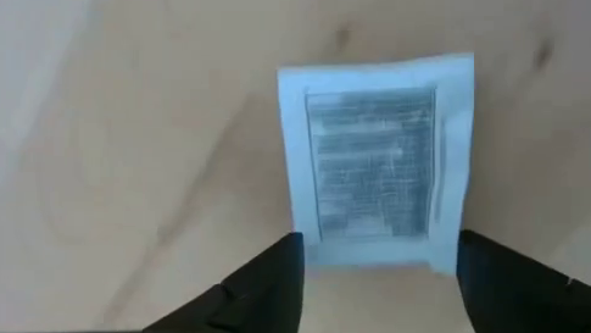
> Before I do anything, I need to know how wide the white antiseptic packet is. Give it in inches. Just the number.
1.8
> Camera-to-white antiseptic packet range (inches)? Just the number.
3.7
